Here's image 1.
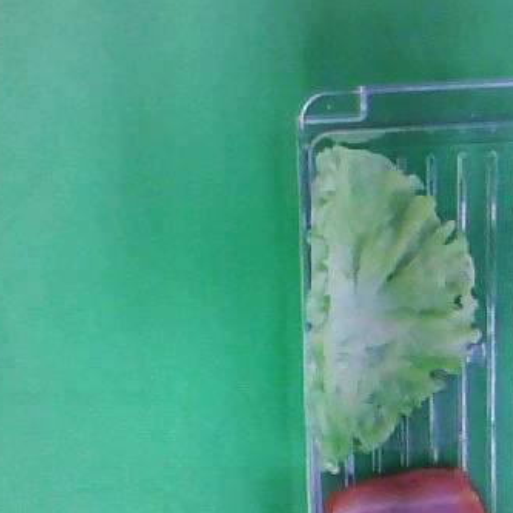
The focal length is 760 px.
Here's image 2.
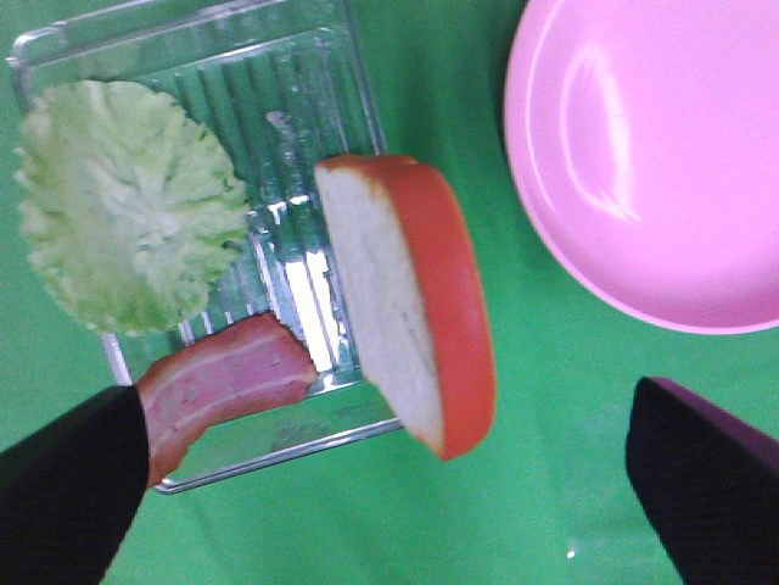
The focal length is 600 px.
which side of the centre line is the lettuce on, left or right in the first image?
right
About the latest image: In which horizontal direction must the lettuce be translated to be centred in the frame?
right
